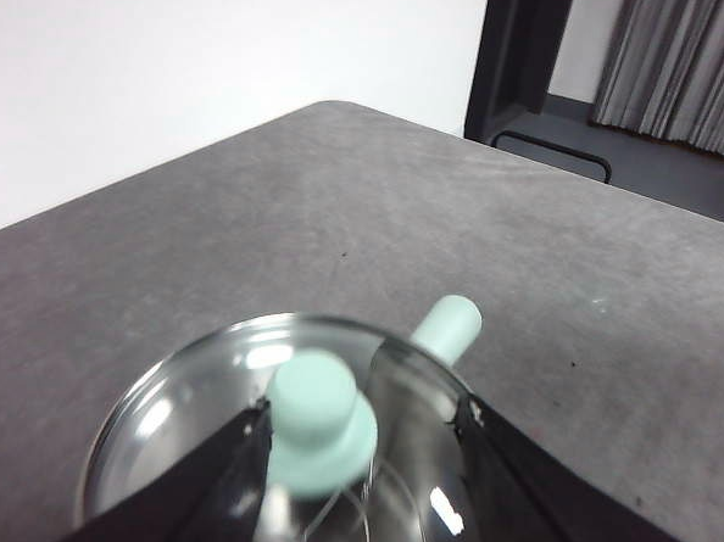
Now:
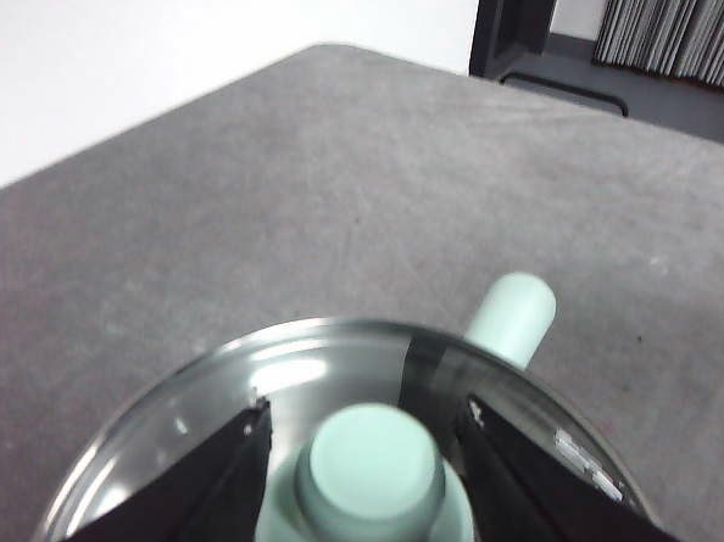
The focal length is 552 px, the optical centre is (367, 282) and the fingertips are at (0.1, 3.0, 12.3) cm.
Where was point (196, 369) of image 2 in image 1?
[200, 345]
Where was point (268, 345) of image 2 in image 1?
[259, 335]
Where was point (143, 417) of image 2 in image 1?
[157, 378]
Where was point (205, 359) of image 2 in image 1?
[208, 339]
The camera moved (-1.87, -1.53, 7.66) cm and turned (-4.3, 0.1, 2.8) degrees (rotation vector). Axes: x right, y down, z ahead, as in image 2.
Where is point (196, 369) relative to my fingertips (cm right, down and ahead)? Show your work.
Same point in image 1: (200, 345)
Lens distortion: small
Corrected for the turn = (200, 345) rotated by (4.3, -0.1, -2.8) degrees = (202, 311)
Shift in y = 311 − 369 = -58 px
Pixels from centre = 311 − 282 = 29 px
Depth = (focal length × move down − pixels from centre × move ahead) ÷ shift = (552 × (-1.53) − 29 × 7.66) ÷ (-58) = (-844.56 − 222.14) ÷ (-58) = -1066.7 ÷ (-58) = 18.4 cm
Right of the camera = (x − centre x) × depth ÷ focal length = (196 − 367) × 18.4 ÷ 552 = -5.7 cm
Down from the camera = (y − centre y) × depth ÷ focal length = (369 − 282) × 18.4 ÷ 552 = 2.9 cm
From the fingertips = (right, down, depth) − fingertips = (-5.7, 2.9, 18.4) − (0.1, 3.0, 12.3) = (-5.8, -0.1, 6.1) cm
Is that point where the fingertips would close? no
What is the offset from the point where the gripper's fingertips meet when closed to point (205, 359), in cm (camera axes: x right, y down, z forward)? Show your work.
Same point in image 1: (208, 339)
Lens distortion: small
Corrected for the turn = (208, 339) rotated by (4.3, -0.1, -2.8) degrees = (210, 305)
Shift in y = 305 − 359 = -54 px
Pixels from centre = 305 − 282 = 23 px
Depth = (focal length × move down − pixels from centre × move ahead) ÷ shift = (552 × (-1.53) − 23 × 7.66) ÷ (-54) = (-844.56 − 176.18) ÷ (-54) = -1020.74 ÷ (-54) = 18.9 cm
Right of the camera = (x − centre x) × depth ÷ focal length = (205 − 367) × 18.9 ÷ 552 = -5.5 cm
Down from the camera = (y − centre y) × depth ÷ focal length = (359 − 282) × 18.9 ÷ 552 = 2.6 cm
From the fingertips = (right, down, depth) − fingertips = (-5.5, 2.6, 18.9) − (0.1, 3.0, 12.3) = (-5.6, -0.4, 6.6) cm
Is that point where the fingertips would close? no
